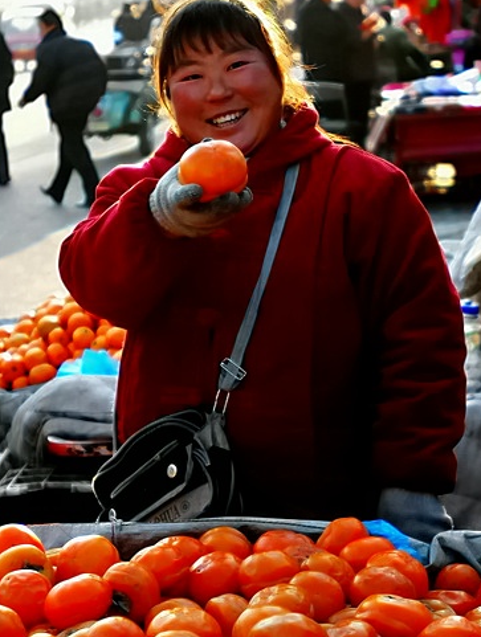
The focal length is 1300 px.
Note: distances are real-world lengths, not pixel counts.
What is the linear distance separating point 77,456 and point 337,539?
6.01ft

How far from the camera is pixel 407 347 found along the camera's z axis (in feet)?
8.93

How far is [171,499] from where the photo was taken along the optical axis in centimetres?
258

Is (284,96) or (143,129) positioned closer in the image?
(284,96)

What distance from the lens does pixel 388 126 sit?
11.2 metres

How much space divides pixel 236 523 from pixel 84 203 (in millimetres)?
11098

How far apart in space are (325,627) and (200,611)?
0.66 ft

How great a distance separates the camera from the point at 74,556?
2.27 meters

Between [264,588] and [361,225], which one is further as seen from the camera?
[361,225]

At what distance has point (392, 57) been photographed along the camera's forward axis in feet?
56.1

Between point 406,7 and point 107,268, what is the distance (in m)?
21.9

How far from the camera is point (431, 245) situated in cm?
277

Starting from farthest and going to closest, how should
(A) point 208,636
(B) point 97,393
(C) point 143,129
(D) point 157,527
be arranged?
(C) point 143,129, (B) point 97,393, (D) point 157,527, (A) point 208,636

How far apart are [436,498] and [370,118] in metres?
12.9

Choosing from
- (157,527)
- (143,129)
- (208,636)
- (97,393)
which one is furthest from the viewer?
(143,129)

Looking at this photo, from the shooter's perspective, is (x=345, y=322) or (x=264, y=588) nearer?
(x=264, y=588)

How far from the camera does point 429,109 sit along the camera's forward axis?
10885 mm

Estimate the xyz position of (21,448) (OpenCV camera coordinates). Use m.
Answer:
(-0.72, 0.43, 4.23)

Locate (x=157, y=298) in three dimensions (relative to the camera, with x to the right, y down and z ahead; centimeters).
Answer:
(-17, -4, 262)

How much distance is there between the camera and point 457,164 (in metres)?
10.9

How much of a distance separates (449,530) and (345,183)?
29.4 inches

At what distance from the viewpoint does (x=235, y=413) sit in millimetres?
2686

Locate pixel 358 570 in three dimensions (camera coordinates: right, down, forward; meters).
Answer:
(0.21, 0.44, 2.28)
